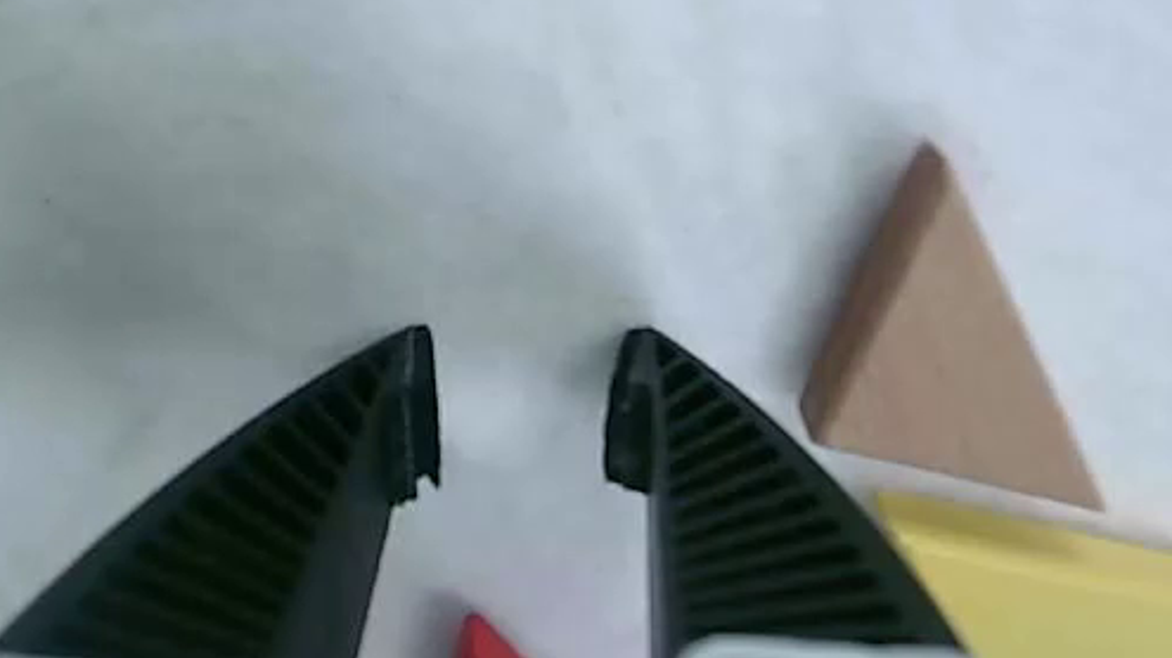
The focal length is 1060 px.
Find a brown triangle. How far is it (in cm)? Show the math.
Location: (926, 379)
Endpoints: (805, 420), (1020, 322)
Span in pixels = sqrt((1020 - 805)^2 + (420 - 322)^2) = 236 px
Physical span: about 2.4 cm
Distance from the camera = focal length * physical span / span in pixels = 1060 * 2.4 / 236 = 10.8 cm
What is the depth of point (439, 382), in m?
0.124
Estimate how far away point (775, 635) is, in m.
0.083
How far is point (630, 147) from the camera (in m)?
0.110
